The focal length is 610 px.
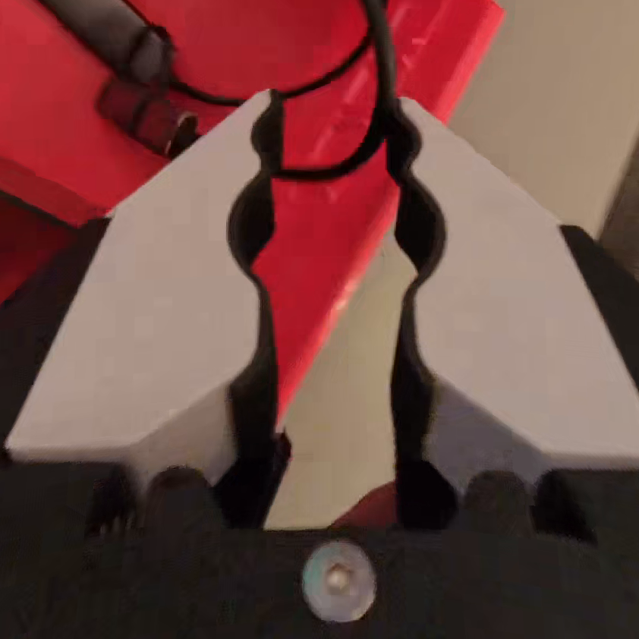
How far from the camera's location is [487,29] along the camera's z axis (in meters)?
0.154

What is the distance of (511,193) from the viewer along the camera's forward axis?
0.320ft

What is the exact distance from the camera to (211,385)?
73mm

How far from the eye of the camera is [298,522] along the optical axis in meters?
0.298

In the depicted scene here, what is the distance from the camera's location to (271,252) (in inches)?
7.80

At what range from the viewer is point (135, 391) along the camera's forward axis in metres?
0.074

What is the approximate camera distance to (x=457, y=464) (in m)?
0.078

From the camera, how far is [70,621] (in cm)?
5.5
